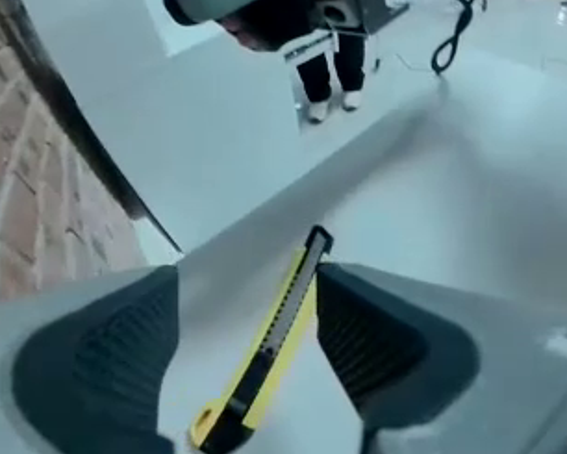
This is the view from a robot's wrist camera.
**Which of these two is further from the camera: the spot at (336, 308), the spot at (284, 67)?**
the spot at (284, 67)

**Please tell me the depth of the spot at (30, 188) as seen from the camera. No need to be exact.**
roughly 11 inches

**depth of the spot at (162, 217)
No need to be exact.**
roughly 33 inches

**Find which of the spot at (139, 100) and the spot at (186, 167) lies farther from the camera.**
the spot at (186, 167)

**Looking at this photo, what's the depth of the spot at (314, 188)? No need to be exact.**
roughly 10 inches

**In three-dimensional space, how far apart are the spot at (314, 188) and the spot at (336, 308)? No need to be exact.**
roughly 7 inches

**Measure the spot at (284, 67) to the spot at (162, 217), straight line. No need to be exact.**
roughly 24 inches

